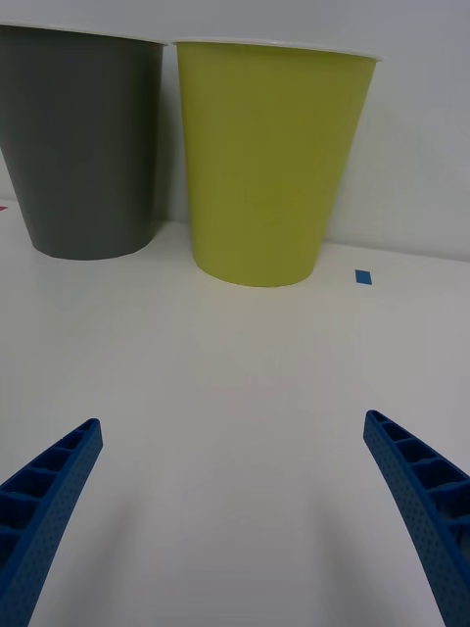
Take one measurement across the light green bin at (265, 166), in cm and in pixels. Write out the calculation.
True size ~ 22.6 cm
Edge pixels: (262, 286), (276, 46)
Size in pixels = sqrt((276 - 262)**2 + (286 - 46)**2) = 240 px
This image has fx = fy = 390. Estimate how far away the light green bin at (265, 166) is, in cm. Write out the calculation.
Distance = focal length * true size / size in pixels = 390 * 22.6 / 240 = 36.7 cm
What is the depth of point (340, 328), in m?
0.38
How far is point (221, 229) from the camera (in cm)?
41.1
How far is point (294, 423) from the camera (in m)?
0.27
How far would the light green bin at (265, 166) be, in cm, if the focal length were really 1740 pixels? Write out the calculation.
Distance = focal length * true size / size in pixels = 1740 * 22.6 / 240 = 163.8 cm
